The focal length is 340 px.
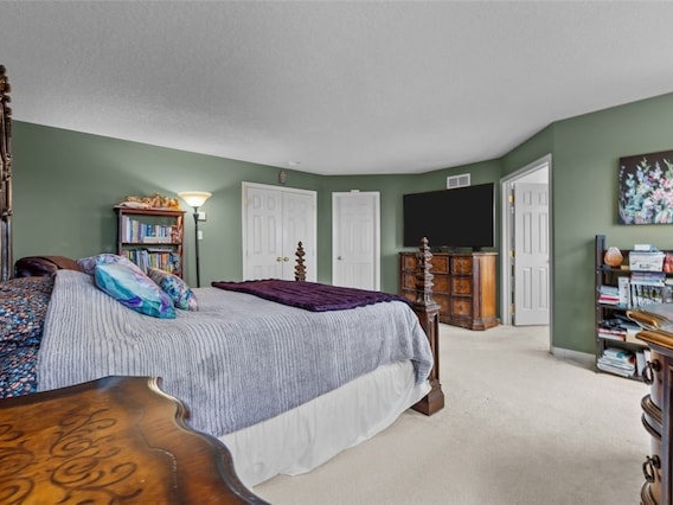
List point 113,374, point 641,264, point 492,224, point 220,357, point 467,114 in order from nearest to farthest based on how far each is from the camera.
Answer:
point 113,374, point 220,357, point 641,264, point 467,114, point 492,224

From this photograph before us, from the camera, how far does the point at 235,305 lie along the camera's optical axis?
2.11 metres

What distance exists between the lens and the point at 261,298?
2360mm

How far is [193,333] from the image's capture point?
1447 millimetres

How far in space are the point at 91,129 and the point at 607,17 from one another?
4631 mm

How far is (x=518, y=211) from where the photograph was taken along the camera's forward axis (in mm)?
4788

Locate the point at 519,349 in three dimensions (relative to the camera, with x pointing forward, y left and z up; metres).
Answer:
(3.77, -2.07, -1.09)

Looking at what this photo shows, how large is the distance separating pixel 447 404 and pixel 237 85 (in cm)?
294

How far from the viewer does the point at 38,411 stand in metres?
0.65

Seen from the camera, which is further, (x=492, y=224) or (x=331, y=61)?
(x=492, y=224)

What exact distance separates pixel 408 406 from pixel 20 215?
420cm

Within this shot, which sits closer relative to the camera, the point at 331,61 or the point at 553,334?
the point at 331,61

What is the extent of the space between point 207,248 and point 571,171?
14.8 ft

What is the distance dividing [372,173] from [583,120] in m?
3.33

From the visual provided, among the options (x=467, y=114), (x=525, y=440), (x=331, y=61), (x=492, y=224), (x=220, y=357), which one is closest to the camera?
(x=220, y=357)

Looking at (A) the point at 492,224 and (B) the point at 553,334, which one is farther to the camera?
(A) the point at 492,224

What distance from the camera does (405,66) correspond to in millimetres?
2424

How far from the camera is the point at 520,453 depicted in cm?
187

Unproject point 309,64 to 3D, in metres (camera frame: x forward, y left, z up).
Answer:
(2.41, 0.18, 1.33)

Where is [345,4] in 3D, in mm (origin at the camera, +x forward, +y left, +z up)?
(1801, -50, 1317)

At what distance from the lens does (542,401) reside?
250cm

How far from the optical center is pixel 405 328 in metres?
2.22

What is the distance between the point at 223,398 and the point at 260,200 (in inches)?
168
